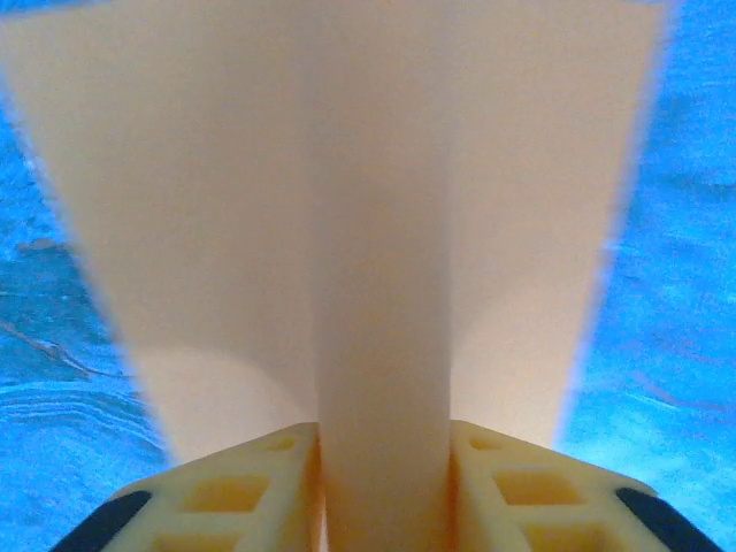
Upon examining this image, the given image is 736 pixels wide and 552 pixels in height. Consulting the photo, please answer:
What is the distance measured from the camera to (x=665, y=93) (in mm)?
114

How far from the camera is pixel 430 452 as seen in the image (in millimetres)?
79

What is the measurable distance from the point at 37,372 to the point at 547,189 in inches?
5.34

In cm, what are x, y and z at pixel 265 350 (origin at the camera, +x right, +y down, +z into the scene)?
(-2.4, 1.6, 10.0)

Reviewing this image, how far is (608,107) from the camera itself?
0.369 ft

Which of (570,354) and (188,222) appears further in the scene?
(570,354)

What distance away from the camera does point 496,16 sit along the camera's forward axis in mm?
100

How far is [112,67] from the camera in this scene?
81mm

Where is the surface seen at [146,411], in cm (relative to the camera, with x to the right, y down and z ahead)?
(-6.0, 3.5, 11.8)

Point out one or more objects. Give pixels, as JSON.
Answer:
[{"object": "paper", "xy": [380, 220]}]

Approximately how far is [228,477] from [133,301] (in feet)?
0.17

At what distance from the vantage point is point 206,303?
97mm

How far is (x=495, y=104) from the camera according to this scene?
0.336ft

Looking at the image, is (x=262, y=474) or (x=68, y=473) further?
(x=68, y=473)

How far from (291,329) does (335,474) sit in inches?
1.28

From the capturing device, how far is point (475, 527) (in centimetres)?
6.0

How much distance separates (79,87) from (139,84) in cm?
1.2

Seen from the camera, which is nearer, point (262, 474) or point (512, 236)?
point (262, 474)
